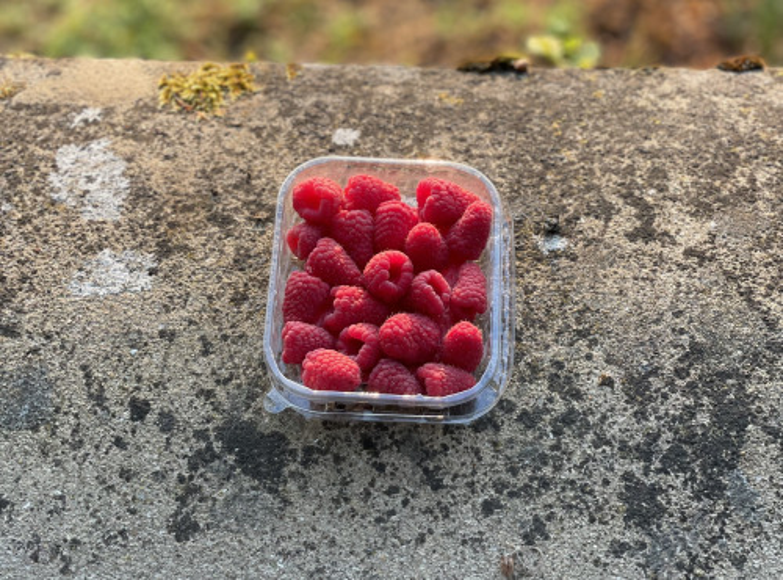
### please estimate depth for the clear plastic punnet at (489,320)
22.7 inches

### Estimate how far the pile of raspberry at (386,287) lies from the plastic container lip at (382,397) in the physical scene.
2.1 inches

### Which is closer: pixel (356,52), the plastic container lip at (382,397)?
The plastic container lip at (382,397)

### I'm trying to tell which is farther from the camera, the yellow lichen spot at (205,88) or the raspberry at (354,309).
The yellow lichen spot

### Is the pile of raspberry at (386,287) nearer than 50 inches to the camera or not? (Y/N)
Y

